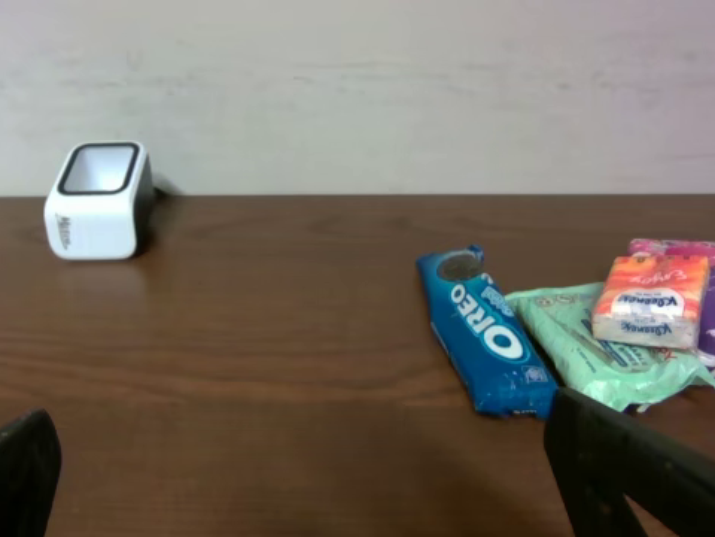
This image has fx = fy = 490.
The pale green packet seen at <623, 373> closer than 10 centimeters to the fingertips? No
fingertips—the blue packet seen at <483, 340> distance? The fingertips are 27 centimeters from the blue packet seen at <483, 340>.
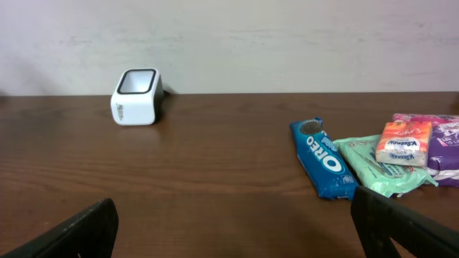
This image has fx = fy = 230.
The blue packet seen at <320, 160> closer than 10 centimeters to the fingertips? No
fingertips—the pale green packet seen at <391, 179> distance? The fingertips are 29 centimeters from the pale green packet seen at <391, 179>.
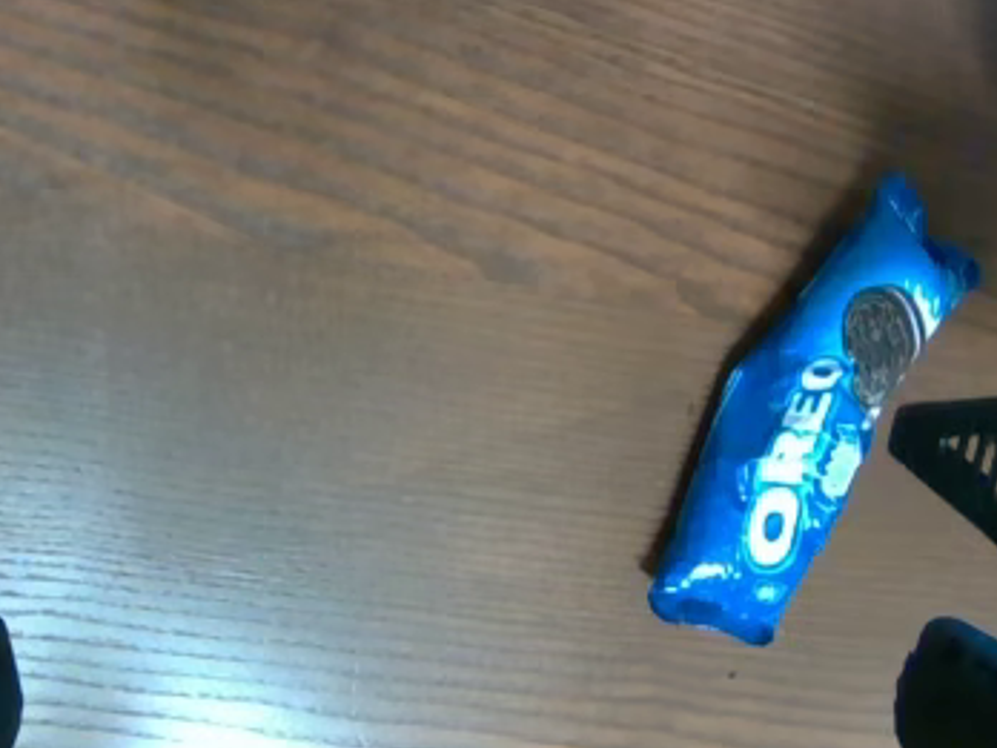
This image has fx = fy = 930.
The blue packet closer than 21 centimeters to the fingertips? No
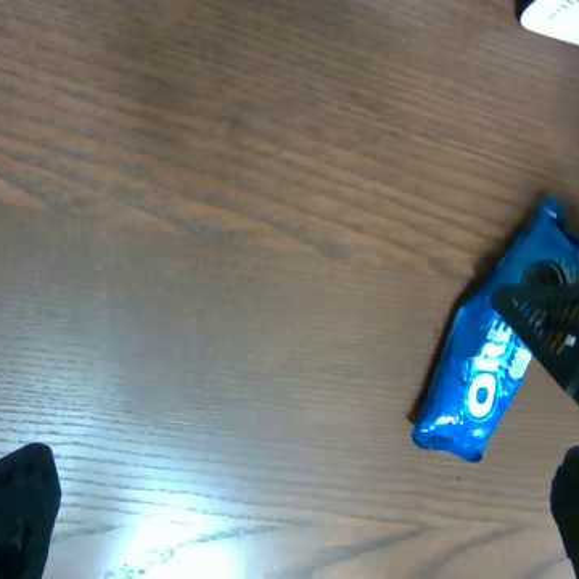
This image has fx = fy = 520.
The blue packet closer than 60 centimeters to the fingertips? Yes
